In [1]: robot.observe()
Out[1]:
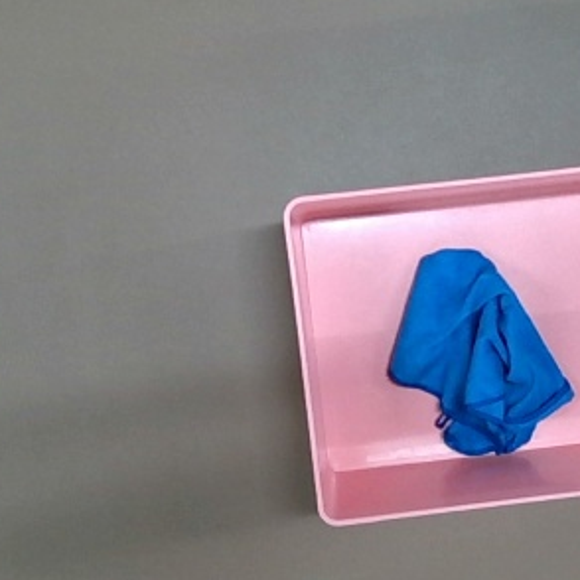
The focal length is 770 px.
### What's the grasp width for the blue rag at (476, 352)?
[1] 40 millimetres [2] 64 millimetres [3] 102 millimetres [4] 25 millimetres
3

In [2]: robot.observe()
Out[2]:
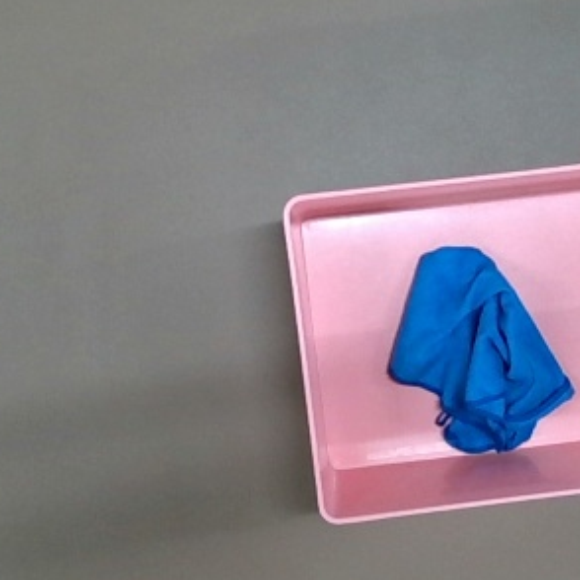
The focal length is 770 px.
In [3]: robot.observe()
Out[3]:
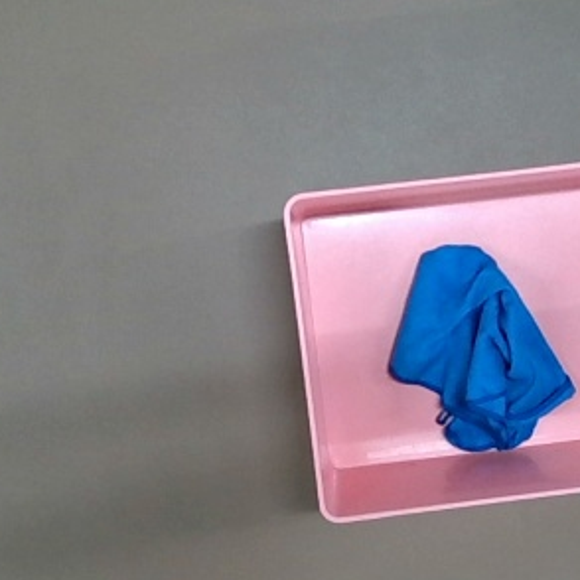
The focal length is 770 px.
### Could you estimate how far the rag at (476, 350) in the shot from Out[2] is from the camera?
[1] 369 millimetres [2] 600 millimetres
2

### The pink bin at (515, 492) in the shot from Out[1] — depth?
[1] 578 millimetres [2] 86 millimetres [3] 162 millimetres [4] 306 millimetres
1

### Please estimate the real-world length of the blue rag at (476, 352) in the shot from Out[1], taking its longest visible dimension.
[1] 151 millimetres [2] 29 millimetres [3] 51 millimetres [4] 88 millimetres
1

